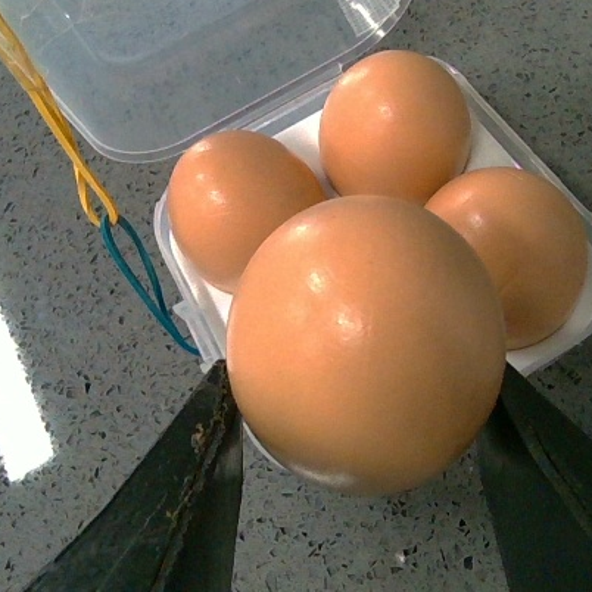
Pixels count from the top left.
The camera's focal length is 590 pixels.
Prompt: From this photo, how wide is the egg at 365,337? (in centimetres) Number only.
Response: 3.9

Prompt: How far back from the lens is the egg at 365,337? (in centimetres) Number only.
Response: 7.4

